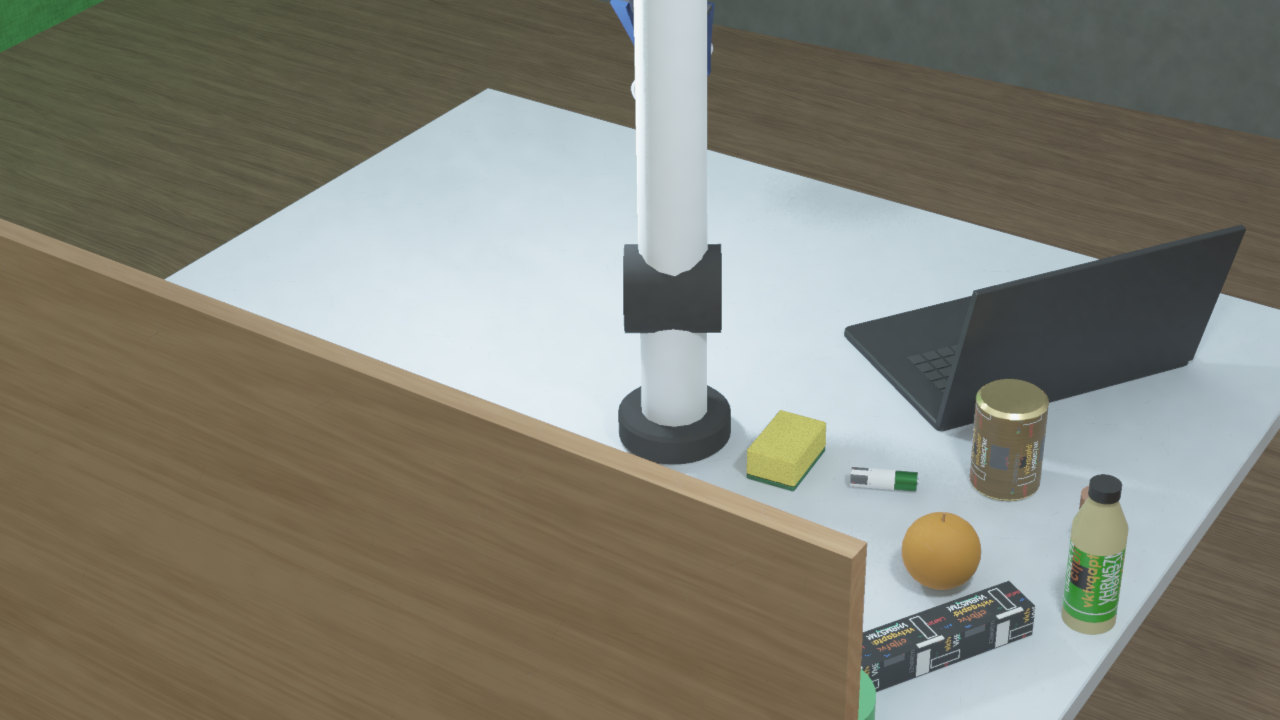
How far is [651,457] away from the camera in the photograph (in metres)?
2.18

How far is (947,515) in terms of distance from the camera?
1980mm

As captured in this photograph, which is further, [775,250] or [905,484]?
[775,250]

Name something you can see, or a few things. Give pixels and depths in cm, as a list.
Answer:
- can [1008, 439]: 206.9 cm
- sponge [786, 450]: 213.3 cm

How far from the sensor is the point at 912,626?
1890mm

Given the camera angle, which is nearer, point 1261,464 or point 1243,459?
point 1243,459

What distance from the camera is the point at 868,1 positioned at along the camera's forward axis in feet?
16.79

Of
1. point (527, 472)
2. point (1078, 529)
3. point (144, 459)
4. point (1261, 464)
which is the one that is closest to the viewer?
point (527, 472)

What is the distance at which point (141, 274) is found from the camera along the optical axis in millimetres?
1581

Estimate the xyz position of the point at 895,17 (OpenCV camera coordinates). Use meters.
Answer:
(0.646, -0.866, 5.101)

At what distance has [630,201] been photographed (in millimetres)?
2694

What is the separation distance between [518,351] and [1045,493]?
64.3 centimetres

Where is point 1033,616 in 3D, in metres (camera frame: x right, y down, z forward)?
(0.374, 0.244, 1.920)

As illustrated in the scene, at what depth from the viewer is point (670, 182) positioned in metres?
2.04

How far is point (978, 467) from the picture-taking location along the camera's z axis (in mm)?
2110

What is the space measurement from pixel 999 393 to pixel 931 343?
0.905 ft

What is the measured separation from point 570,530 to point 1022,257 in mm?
1286

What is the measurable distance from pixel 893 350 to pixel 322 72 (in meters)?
3.12
